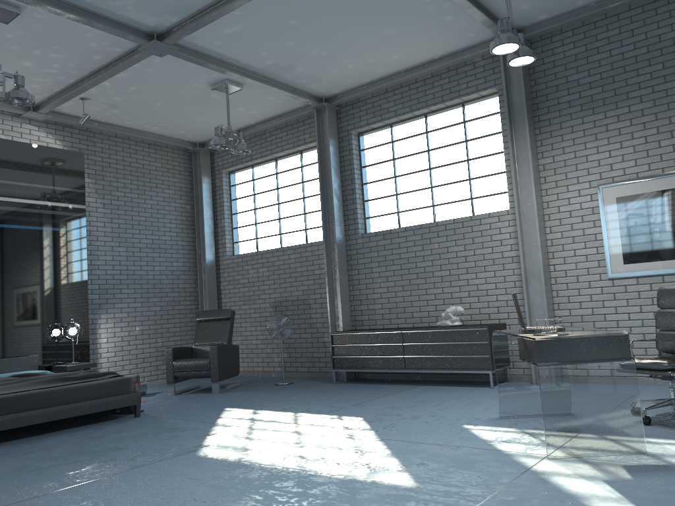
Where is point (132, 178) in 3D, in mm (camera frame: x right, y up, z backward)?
(-3249, 1184, -9250)

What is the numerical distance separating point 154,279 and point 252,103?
3.25m

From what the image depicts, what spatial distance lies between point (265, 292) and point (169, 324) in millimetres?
1680

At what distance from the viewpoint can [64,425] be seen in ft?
19.4

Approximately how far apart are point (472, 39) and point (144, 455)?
559 centimetres

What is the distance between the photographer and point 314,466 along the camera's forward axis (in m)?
3.70

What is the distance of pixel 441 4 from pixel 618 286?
3453mm

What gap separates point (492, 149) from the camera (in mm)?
7249

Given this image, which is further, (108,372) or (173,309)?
(173,309)

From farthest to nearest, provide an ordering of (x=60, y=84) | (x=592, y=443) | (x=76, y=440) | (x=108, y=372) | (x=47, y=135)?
(x=47, y=135) → (x=60, y=84) → (x=108, y=372) → (x=76, y=440) → (x=592, y=443)

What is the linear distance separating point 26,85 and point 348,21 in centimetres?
413

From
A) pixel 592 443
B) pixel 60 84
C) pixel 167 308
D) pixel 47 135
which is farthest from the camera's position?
pixel 167 308

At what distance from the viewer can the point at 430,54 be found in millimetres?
7158

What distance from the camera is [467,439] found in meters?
4.12

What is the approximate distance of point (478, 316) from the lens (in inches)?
279

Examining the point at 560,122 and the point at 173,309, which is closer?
the point at 560,122

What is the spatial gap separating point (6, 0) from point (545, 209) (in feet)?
19.1

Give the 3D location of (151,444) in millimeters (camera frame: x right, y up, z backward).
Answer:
(-1496, -1544, -4713)

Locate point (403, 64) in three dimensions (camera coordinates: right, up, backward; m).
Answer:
(0.83, 2.39, -7.41)

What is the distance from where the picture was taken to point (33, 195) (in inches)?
310

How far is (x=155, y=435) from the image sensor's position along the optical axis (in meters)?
5.09

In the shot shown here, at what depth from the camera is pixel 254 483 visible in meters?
3.42

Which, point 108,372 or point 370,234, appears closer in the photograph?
point 108,372
